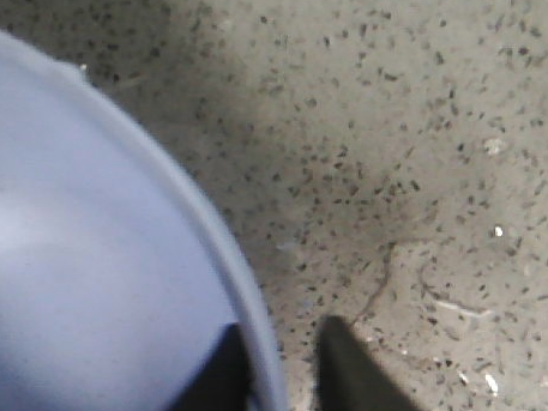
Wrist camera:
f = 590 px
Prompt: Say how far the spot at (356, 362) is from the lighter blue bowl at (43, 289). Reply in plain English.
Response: Roughly 10.0 cm.

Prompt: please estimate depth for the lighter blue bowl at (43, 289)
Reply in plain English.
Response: Depth: 16.0 cm.

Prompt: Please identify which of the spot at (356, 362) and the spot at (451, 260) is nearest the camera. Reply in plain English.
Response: That would be the spot at (356, 362).

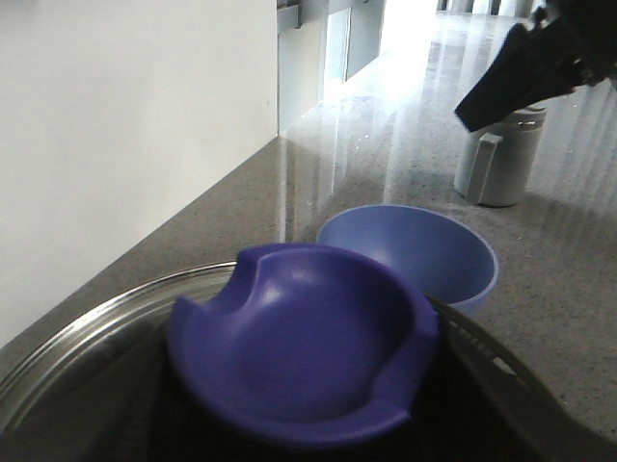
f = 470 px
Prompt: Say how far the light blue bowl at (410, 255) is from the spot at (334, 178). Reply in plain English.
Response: Roughly 21.0 cm.

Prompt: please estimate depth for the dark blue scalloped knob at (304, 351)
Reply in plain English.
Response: Depth: 10.3 cm.

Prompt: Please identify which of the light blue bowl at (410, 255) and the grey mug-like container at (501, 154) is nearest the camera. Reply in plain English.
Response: That would be the light blue bowl.

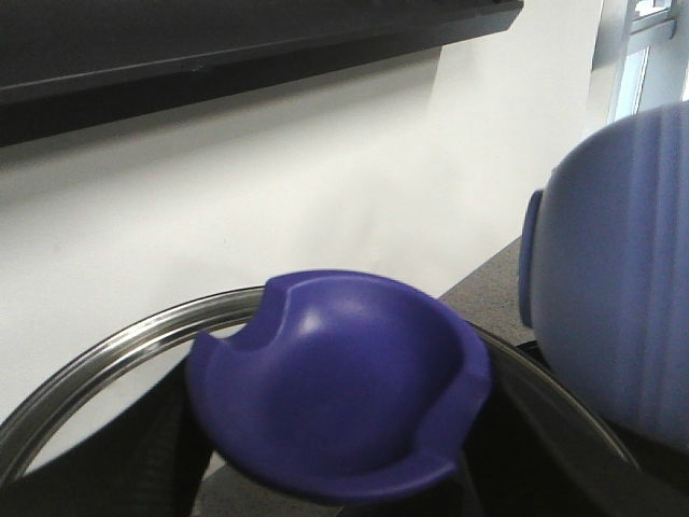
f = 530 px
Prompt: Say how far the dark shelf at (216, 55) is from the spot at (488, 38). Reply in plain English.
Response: Roughly 37.4 cm.

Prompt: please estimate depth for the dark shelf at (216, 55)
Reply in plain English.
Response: Depth: 25.7 cm.

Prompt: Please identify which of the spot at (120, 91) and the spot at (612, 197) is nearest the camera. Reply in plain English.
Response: That would be the spot at (612, 197).

